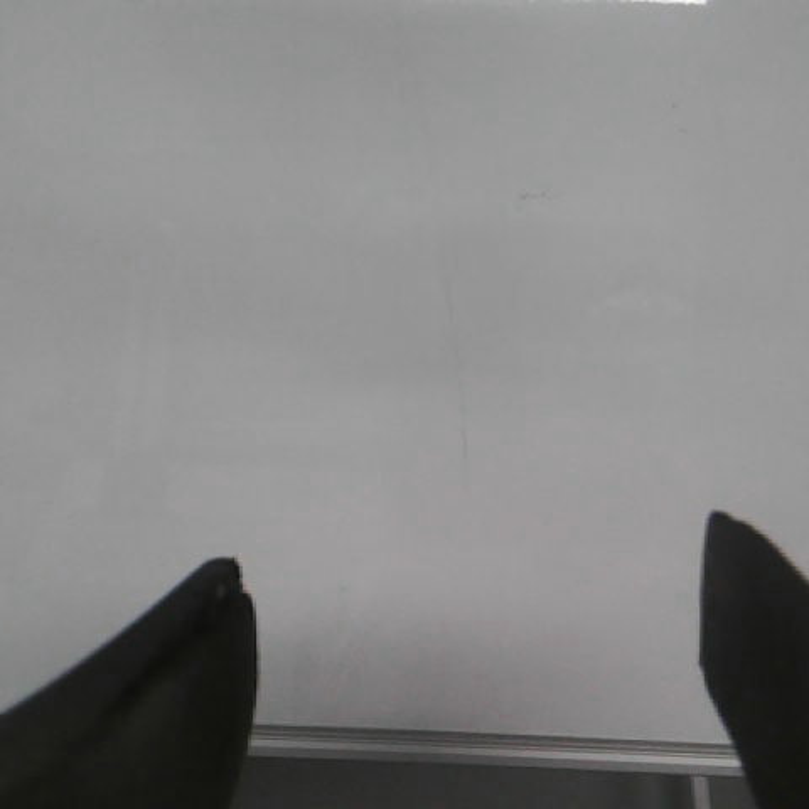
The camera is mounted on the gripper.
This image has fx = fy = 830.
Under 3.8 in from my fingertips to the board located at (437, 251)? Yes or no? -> No
